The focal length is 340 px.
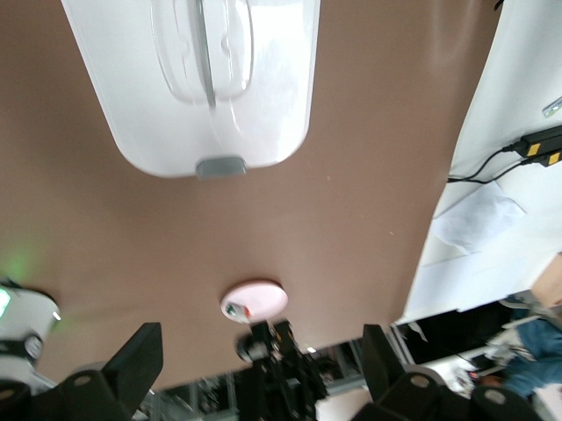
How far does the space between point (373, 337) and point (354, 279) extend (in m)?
0.897

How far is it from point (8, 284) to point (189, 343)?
1.681ft

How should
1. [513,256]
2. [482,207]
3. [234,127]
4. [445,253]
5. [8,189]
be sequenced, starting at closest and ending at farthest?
[234,127]
[8,189]
[482,207]
[445,253]
[513,256]

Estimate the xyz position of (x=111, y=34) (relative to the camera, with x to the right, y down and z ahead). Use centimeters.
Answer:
(-16.2, -17.0, 31.8)

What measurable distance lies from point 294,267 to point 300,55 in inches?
24.14

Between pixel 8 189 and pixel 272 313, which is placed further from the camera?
pixel 272 313

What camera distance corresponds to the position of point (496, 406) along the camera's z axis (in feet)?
0.303

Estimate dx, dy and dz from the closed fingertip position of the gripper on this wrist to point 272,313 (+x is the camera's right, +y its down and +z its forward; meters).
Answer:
(-0.022, 0.230, 0.835)

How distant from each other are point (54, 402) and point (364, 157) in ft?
2.158

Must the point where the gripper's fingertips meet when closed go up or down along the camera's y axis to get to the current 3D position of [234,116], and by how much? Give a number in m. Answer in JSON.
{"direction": "up", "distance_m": 0.177}

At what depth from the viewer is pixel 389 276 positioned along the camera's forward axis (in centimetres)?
104.1

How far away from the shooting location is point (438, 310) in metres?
1.323

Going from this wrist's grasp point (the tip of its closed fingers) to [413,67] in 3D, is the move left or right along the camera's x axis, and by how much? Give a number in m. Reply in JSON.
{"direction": "right", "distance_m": 0.230}

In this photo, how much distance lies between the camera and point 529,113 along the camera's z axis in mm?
715

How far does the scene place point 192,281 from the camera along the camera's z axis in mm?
846

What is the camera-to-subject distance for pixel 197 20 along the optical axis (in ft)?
1.065

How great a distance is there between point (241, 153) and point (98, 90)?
16.9 centimetres

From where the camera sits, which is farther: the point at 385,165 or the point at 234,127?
the point at 385,165

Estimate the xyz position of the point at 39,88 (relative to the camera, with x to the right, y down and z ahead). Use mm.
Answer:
(-341, -177, 472)

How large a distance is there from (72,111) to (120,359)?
0.507 meters

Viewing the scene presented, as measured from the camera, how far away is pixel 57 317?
0.824 meters

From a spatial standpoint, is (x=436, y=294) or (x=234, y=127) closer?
(x=234, y=127)

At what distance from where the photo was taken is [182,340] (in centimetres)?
103.4

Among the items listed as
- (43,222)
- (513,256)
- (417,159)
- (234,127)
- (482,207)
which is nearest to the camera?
(234,127)

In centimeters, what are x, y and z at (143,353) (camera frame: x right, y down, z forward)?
(-5.4, 5.3, 13.0)

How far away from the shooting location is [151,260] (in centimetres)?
76.3

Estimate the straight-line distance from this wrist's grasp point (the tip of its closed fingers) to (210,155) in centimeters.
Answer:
30.8
